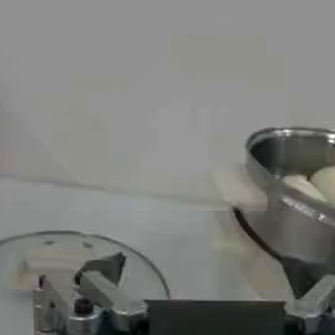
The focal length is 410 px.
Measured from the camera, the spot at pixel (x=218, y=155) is 29.4 inches away.
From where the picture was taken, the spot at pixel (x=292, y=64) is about 26.4 inches away.
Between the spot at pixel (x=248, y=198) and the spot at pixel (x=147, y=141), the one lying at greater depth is the spot at pixel (x=147, y=141).
